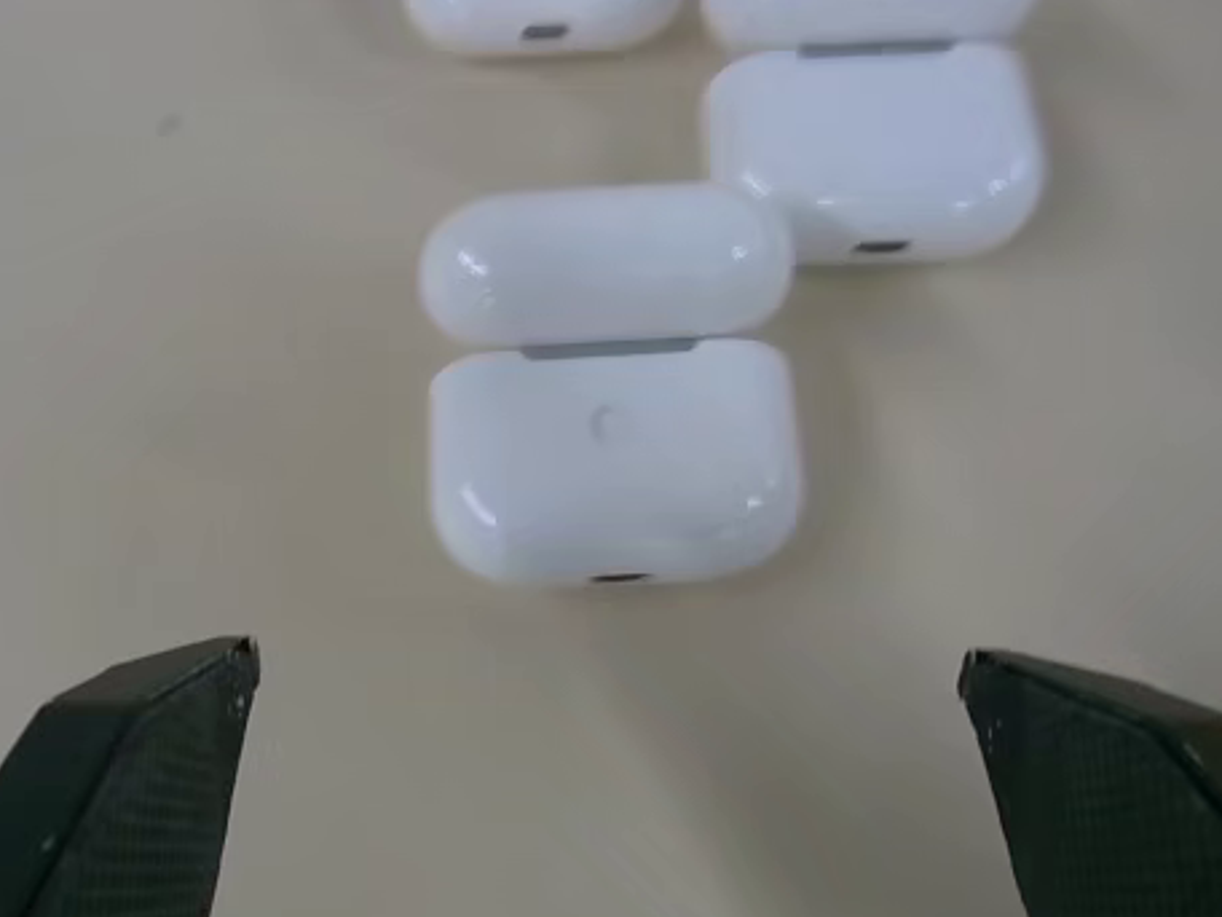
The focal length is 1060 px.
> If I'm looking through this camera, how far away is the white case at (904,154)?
15.5 centimetres
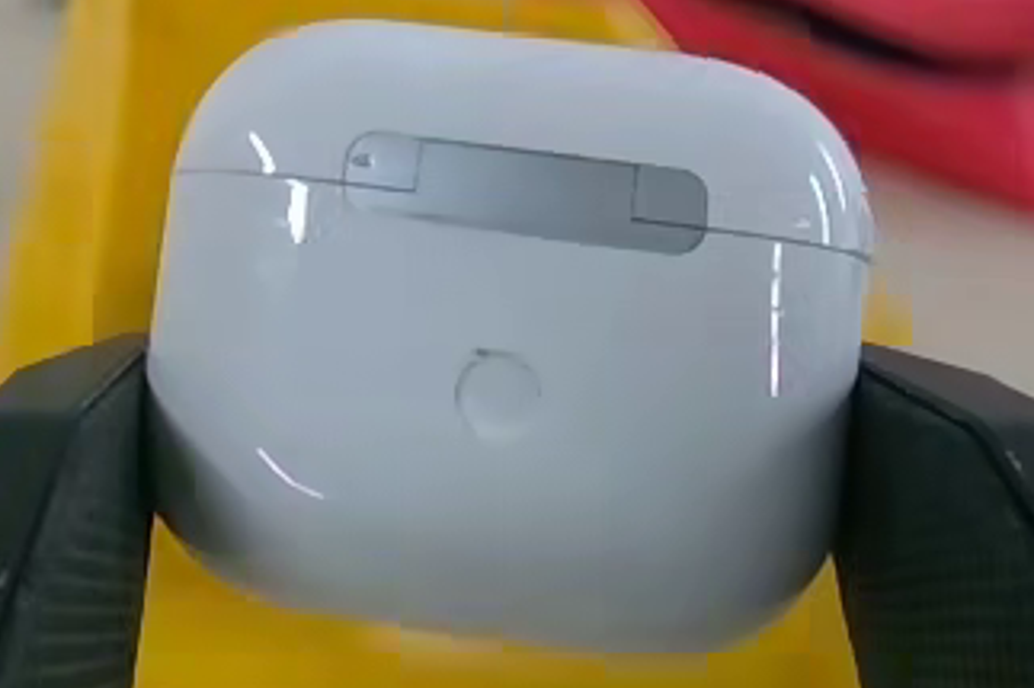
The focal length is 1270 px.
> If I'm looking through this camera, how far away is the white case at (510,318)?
8.7 centimetres
